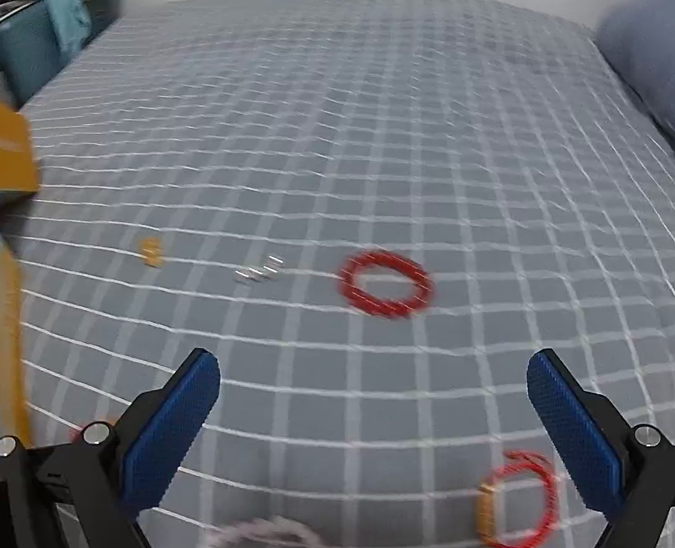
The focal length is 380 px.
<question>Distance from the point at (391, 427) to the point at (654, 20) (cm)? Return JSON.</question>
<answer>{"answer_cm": 91}</answer>
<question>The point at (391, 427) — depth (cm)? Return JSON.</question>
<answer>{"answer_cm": 25}</answer>
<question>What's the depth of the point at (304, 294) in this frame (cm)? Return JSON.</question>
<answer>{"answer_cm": 32}</answer>
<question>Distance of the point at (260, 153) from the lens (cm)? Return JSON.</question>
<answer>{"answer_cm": 46}</answer>
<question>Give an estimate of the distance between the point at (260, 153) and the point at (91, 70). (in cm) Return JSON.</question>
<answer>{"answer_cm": 71}</answer>
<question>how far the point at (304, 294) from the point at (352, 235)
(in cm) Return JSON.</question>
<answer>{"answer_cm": 8}</answer>
